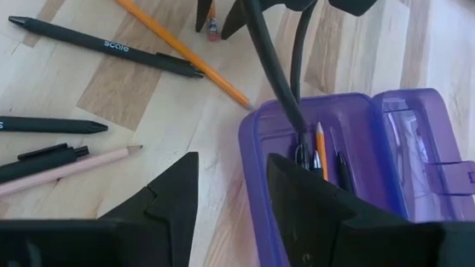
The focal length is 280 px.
The camera sees the purple supply box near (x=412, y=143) at a depth of 0.33 m.
Of the black pen near (x=159, y=60) and the orange pencil near (x=321, y=140), the fingertips are closer to the black pen.
With the gripper as reference, the purple supply box sits to the right.
